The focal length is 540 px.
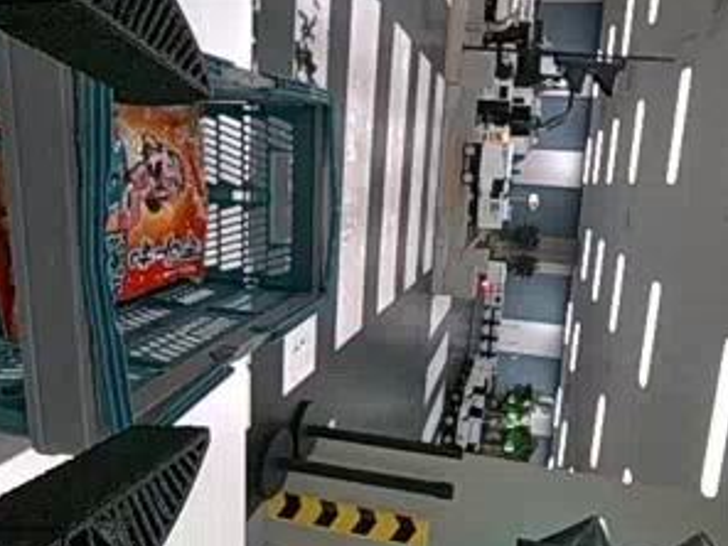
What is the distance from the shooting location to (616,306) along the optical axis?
26.357ft

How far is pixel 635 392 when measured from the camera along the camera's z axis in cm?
634.9

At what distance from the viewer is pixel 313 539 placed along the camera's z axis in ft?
8.776

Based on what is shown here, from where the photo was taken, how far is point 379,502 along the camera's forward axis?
8.784 feet

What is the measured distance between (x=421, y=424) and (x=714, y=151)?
15.879 ft

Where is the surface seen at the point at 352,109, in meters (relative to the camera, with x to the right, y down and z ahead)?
(-0.059, -0.997, 3.247)

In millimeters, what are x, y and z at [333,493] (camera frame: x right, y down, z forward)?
(-145, 1102, 2709)

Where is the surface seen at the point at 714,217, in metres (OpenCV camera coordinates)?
(3.036, -0.479, 4.315)

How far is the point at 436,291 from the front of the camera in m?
6.853

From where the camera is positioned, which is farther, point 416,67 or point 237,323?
point 416,67

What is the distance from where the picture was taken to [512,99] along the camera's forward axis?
9121 mm

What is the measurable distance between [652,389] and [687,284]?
1.396m

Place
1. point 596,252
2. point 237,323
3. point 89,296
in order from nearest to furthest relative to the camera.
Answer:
point 89,296
point 237,323
point 596,252

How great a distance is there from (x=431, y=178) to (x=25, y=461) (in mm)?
5774

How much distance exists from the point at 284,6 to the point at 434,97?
139.65 inches

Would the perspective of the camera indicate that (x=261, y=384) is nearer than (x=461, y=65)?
Yes

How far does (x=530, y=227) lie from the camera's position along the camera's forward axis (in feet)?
44.145

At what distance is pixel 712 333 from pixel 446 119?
3779mm

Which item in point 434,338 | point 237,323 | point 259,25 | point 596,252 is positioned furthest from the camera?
point 596,252

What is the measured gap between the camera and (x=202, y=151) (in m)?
0.517

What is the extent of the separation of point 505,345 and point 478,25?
9.310 metres

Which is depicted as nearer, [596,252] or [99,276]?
[99,276]

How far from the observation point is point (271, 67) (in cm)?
224.4
